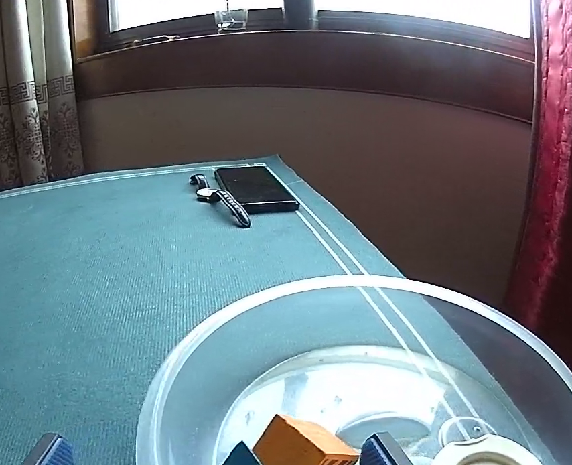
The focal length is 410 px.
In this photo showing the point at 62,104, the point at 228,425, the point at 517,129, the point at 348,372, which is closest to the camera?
the point at 228,425

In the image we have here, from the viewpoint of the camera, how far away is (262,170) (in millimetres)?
588

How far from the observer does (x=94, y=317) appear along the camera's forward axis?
10.30 inches

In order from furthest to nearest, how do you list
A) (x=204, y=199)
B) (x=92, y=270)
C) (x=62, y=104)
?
(x=62, y=104)
(x=204, y=199)
(x=92, y=270)

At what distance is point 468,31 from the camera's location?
70.8 centimetres

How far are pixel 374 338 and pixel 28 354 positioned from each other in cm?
22.8

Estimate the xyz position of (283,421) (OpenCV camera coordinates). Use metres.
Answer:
(0.000, 0.076, 0.155)

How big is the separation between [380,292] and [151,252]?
8.15 inches

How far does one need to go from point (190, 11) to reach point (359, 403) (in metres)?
0.947

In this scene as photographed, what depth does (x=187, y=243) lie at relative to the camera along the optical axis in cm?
37.6

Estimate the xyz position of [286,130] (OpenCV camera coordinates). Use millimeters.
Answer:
(5, -198, 786)

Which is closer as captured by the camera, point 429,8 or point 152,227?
point 152,227

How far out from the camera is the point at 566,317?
16.80 inches

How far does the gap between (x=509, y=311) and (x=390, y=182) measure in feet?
1.017

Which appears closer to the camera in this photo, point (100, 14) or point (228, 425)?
point (228, 425)

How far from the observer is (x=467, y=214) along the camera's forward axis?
0.707 m

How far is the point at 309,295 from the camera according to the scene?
0.248 m

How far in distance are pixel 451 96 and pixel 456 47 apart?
9.2 centimetres

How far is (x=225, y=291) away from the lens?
0.301 meters

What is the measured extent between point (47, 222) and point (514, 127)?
726mm

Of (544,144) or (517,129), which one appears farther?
(517,129)

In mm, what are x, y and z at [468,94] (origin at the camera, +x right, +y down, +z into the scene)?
(319, -251, 644)

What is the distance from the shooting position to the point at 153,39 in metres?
0.850
